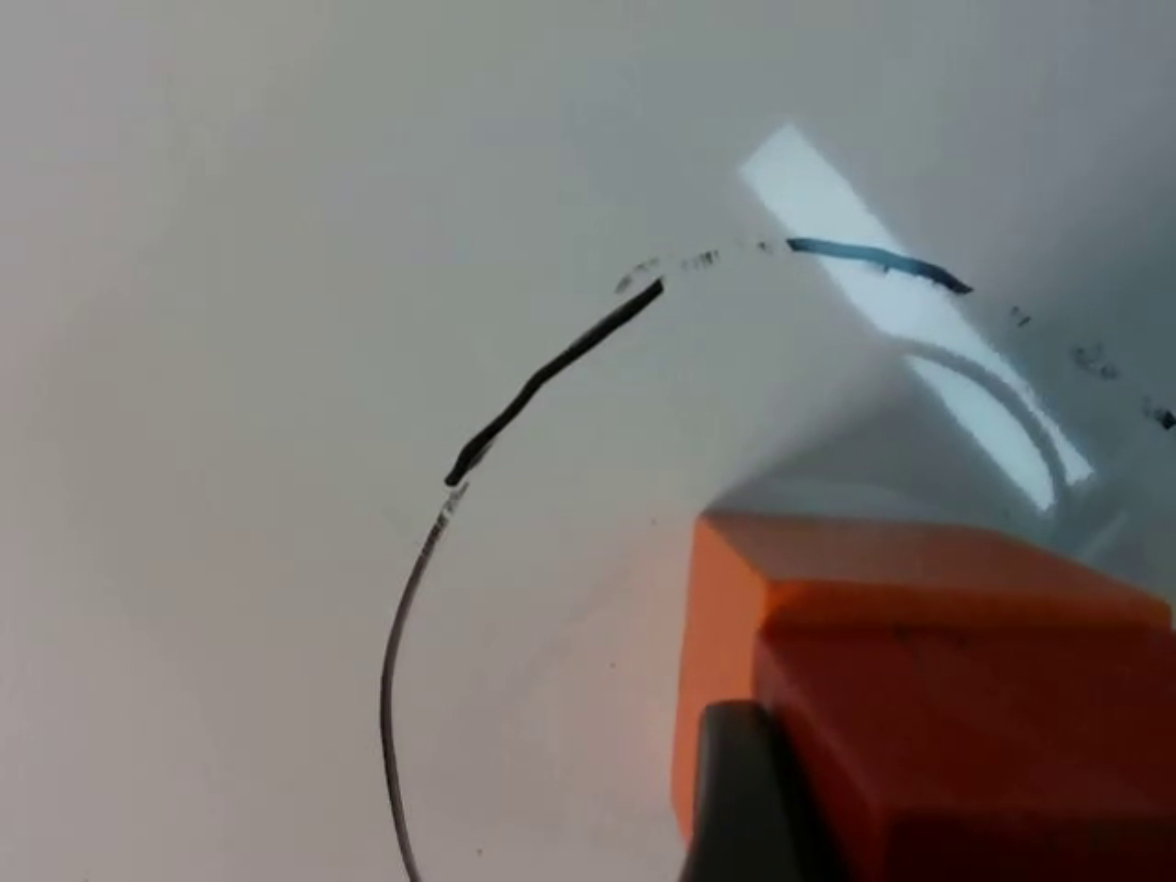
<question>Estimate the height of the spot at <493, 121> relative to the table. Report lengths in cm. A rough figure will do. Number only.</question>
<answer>0</answer>
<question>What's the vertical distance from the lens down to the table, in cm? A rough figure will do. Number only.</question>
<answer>18</answer>
